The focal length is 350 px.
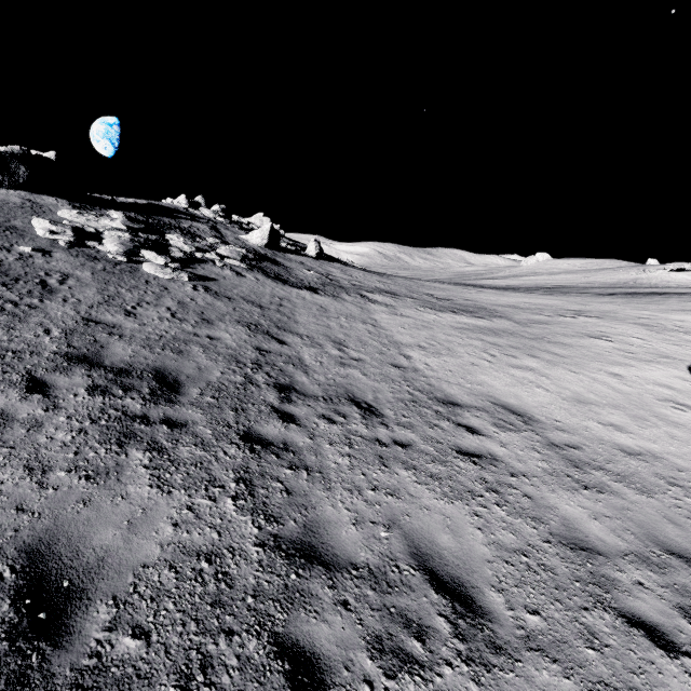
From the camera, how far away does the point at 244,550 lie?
4020 mm

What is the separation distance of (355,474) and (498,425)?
422 centimetres

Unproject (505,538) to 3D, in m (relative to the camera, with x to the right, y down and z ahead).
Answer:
(2.33, 2.80, 5.02)

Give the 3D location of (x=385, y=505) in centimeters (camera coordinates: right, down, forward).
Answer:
(61, 241, 518)

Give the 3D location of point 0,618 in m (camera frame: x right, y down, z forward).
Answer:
(-2.92, 2.31, 2.92)

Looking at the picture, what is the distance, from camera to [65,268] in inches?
448

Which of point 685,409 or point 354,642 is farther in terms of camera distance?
point 685,409

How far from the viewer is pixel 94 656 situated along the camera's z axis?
2.83 m

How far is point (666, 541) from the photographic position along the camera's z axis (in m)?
5.46

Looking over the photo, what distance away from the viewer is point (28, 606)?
3047 mm

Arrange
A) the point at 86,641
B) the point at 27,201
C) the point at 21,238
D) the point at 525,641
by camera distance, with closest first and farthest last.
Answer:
the point at 86,641
the point at 525,641
the point at 21,238
the point at 27,201

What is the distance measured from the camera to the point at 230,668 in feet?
9.73

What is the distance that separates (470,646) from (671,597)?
319 cm

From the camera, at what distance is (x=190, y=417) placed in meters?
6.06

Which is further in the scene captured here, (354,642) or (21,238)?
(21,238)

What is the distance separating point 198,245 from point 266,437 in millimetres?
16990

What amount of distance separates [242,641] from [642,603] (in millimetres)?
4953

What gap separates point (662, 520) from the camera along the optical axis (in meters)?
5.88

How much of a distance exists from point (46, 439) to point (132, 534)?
2.17 meters

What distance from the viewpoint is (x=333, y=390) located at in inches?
331

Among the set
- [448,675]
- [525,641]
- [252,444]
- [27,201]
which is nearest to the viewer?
[448,675]

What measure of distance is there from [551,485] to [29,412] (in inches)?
346

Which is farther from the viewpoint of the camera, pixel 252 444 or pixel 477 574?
pixel 252 444
